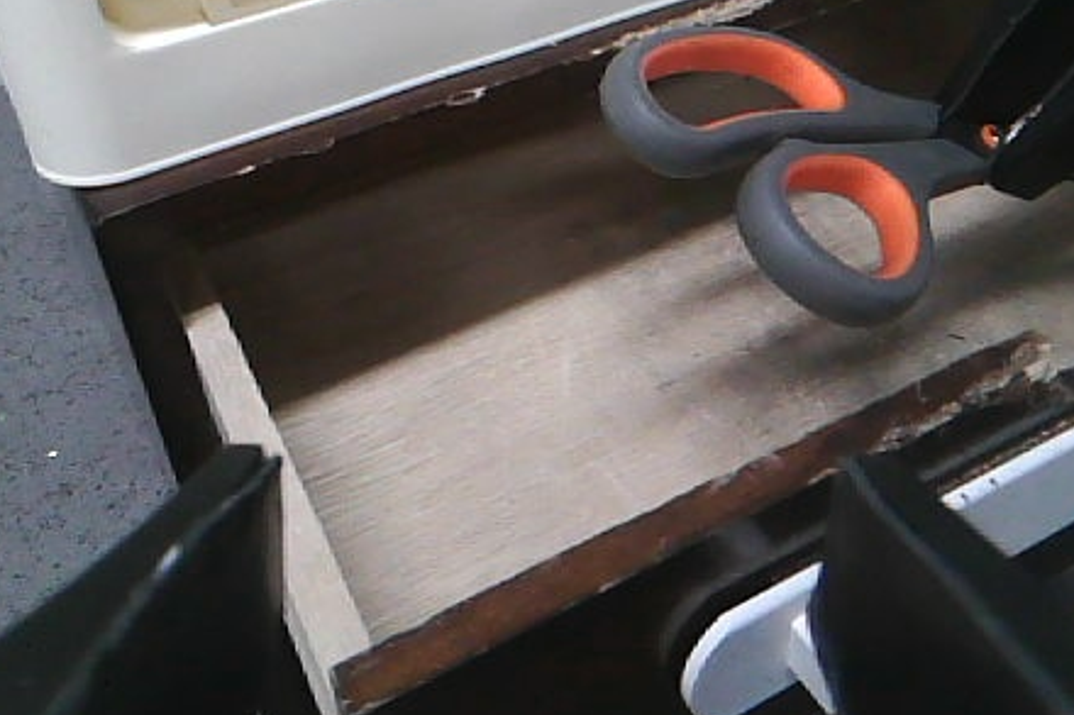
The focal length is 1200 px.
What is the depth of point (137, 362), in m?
0.257
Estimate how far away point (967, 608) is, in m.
0.083
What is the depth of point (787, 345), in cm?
31.6
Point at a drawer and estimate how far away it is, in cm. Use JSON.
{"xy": [557, 425], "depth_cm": 29.9}
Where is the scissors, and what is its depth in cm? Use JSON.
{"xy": [877, 150], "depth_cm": 26.4}
